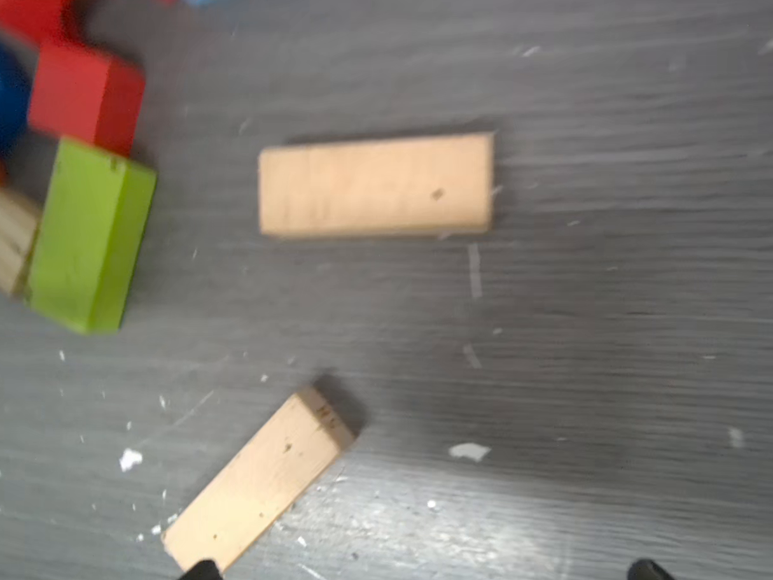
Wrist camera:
**Actual length of the short tan wooden block seen at (403, 184), please.
[A] 7.3 centimetres
[B] 15.4 centimetres**
A

**how far is it the red cube seen at (90, 86) to the short tan wooden block seen at (403, 184)
[A] 12.1 centimetres
[B] 24.0 centimetres**
A

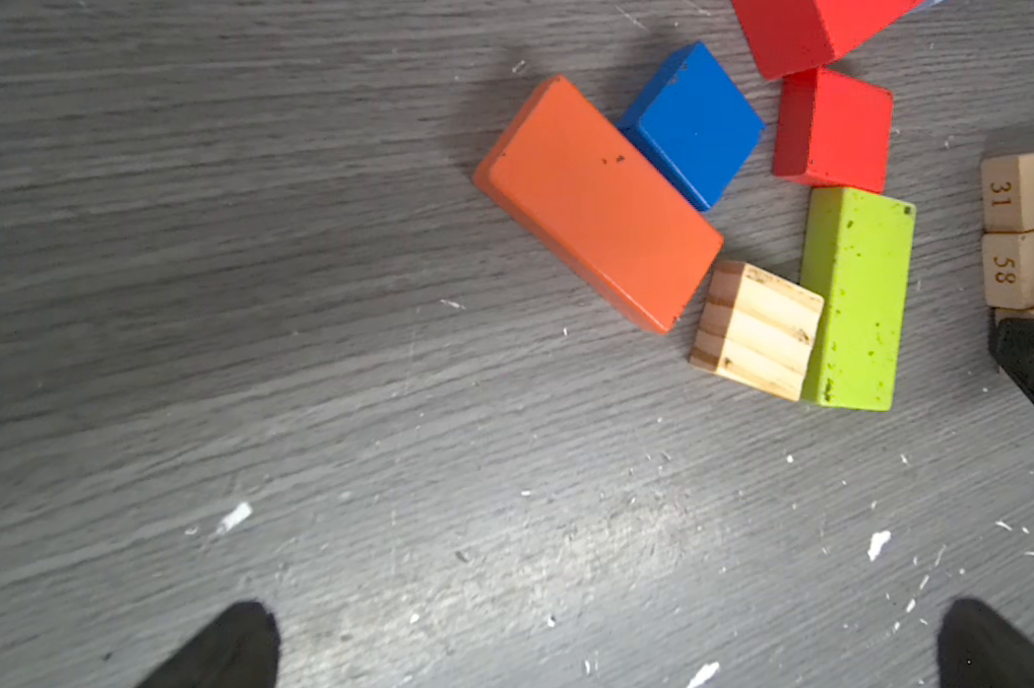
**Actual length of the orange block, please.
[A] 27.2 centimetres
[B] 12.9 centimetres
[C] 6.1 centimetres
[D] 57.5 centimetres**
C

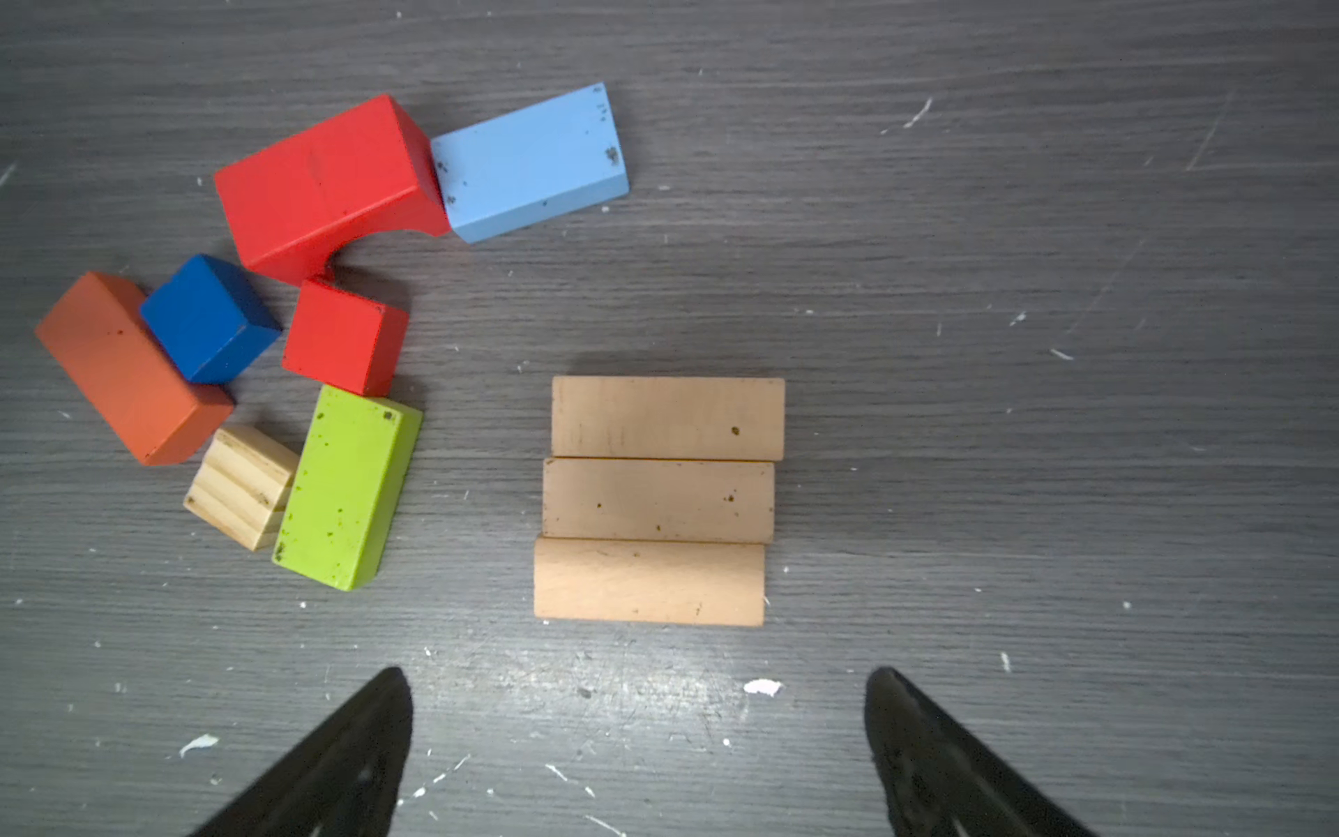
**Actual length of the lime green bar seen at (365, 431), please.
[A] 6.3 centimetres
[B] 3.6 centimetres**
A

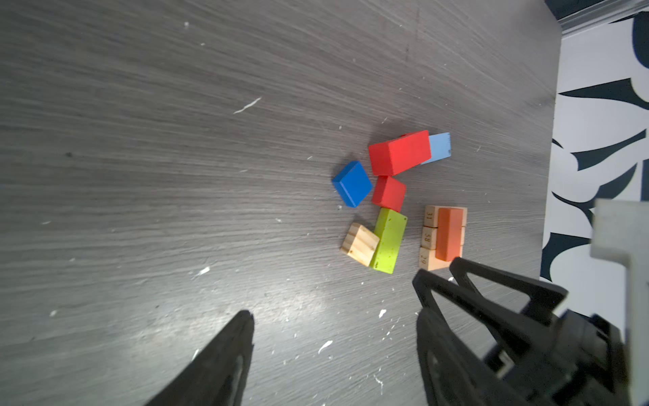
**Actual length of the long red block seen at (400, 154), please.
[A] 6.5 centimetres
[B] 3.3 centimetres**
A

